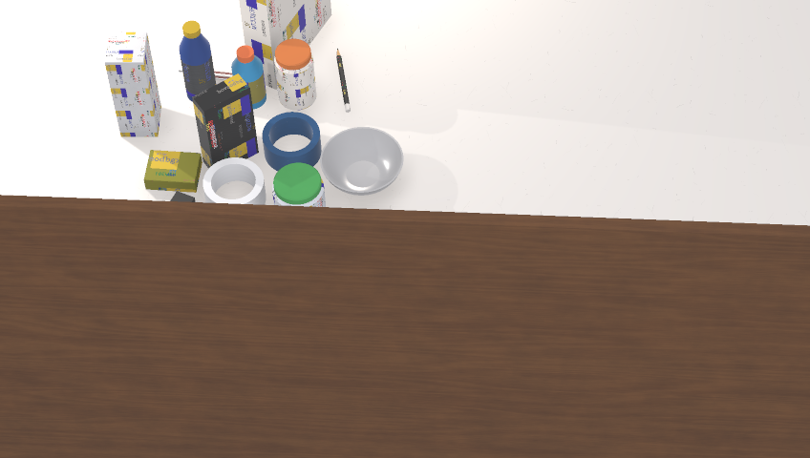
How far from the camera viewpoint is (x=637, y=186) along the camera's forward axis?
346.8 cm

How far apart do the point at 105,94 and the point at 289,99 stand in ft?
1.107

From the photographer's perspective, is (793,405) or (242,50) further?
(242,50)

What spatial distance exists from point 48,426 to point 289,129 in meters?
0.658

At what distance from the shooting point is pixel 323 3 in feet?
12.001

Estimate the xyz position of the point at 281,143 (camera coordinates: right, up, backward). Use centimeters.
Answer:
(-21.6, 14.9, -354.3)

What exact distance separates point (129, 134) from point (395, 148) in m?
0.472

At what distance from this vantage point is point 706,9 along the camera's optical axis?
370.2 cm

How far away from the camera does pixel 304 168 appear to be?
338.8 cm

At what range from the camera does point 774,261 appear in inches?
113.09

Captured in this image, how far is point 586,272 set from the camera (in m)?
2.923

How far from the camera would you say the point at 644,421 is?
3.249m

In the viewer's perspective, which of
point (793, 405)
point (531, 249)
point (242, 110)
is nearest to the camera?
point (531, 249)

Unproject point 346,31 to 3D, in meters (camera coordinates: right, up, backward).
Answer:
(-0.107, 0.360, -3.693)

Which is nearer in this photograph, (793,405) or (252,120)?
(793,405)

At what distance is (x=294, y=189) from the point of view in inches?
132.40

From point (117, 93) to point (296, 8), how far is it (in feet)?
1.150
